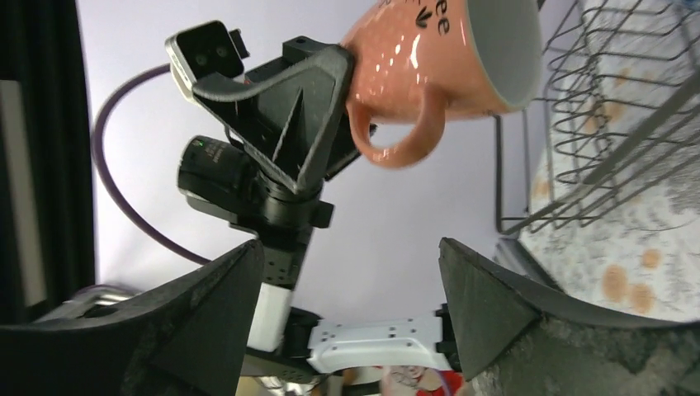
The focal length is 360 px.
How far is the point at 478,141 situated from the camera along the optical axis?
68.8 cm

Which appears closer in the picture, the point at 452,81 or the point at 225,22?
the point at 452,81

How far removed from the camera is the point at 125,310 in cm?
7.4

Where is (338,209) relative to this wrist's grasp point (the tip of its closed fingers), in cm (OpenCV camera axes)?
(-3.2, -0.2, 61.0)

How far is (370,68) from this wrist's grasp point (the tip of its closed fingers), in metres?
0.075

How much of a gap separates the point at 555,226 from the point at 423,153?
47.7 centimetres

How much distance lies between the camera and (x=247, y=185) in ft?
1.002

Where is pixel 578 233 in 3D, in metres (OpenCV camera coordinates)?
(0.290, 0.041, 0.457)

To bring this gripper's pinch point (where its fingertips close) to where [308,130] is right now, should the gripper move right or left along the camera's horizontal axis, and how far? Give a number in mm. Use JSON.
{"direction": "left", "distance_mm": 24}

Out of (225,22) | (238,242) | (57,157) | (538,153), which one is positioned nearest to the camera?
(538,153)

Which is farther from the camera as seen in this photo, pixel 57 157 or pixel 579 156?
pixel 57 157

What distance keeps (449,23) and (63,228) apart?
8.513 ft

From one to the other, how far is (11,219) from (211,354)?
241.1 cm

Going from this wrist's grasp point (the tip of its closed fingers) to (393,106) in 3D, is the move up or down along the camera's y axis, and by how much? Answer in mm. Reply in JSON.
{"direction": "up", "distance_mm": 59}

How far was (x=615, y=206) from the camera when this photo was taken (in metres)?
0.391

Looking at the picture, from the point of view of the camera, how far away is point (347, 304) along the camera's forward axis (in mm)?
822

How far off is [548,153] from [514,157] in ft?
0.349

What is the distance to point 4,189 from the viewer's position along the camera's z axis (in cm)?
175.2

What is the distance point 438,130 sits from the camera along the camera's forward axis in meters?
0.130

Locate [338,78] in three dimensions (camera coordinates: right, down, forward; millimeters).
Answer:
(-7, -56, 160)

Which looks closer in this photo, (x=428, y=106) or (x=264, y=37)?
(x=428, y=106)

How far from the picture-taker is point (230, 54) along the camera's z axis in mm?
269

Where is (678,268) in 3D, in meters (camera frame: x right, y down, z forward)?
(0.278, 0.057, 0.302)

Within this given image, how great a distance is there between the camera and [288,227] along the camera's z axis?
322mm

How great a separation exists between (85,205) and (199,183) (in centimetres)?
224.6

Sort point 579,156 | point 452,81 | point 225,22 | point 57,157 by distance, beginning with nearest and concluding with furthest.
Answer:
point 452,81 < point 579,156 < point 225,22 < point 57,157

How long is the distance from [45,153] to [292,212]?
2266mm
